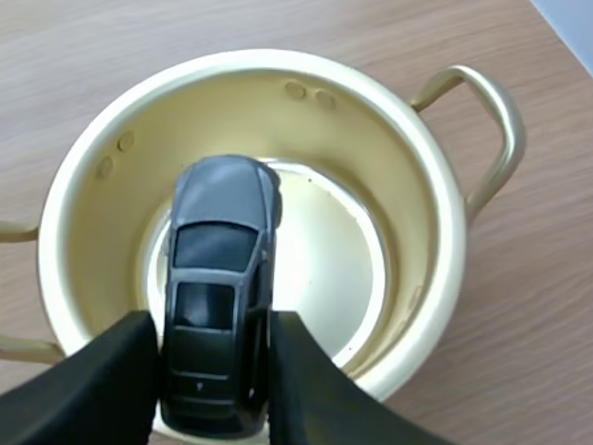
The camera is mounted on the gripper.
Q1. In the real world, how wide is the small grey toy car in mm? Tell me briefly.
A1. Just about 23 millimetres.

Q2. Estimate the camera's range to the pot. Report lengths in mm. Tell me briefly.
A2. 201 millimetres.

Q3. How long is it, the small grey toy car in mm? Tell me briefly.
A3. Approximately 63 millimetres.

